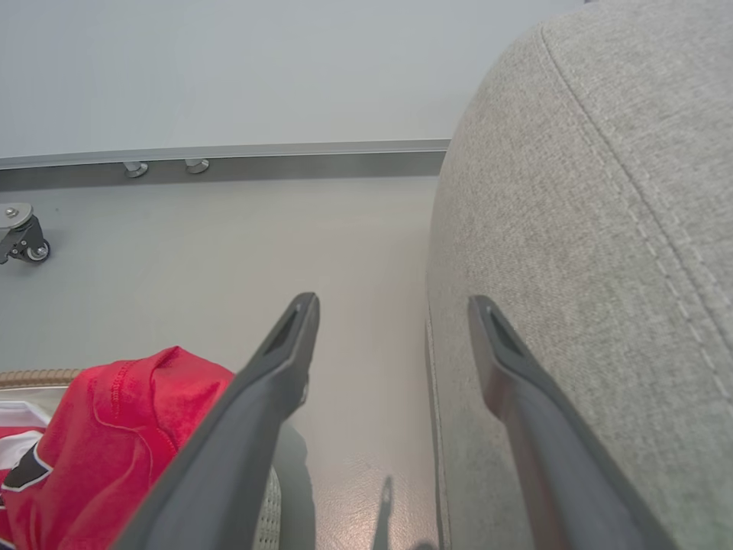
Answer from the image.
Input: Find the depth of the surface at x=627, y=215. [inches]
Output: 4.3 in.
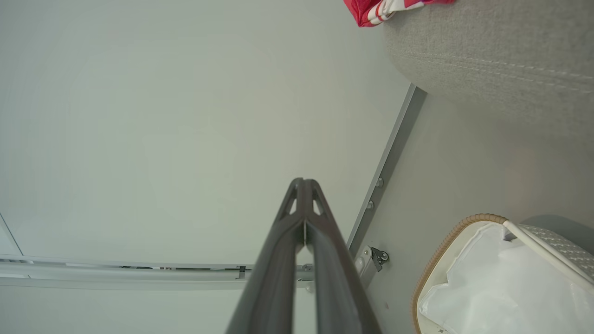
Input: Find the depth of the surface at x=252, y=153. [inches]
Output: 26.8 in.
